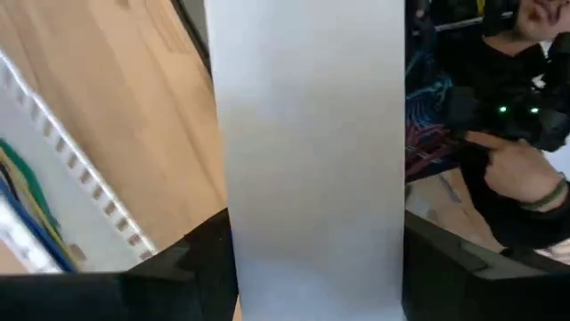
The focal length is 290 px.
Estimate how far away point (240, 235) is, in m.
0.08
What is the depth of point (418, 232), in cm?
7.8
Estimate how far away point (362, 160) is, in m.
0.08
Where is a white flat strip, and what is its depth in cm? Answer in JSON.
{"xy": [312, 223], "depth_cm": 7.9}
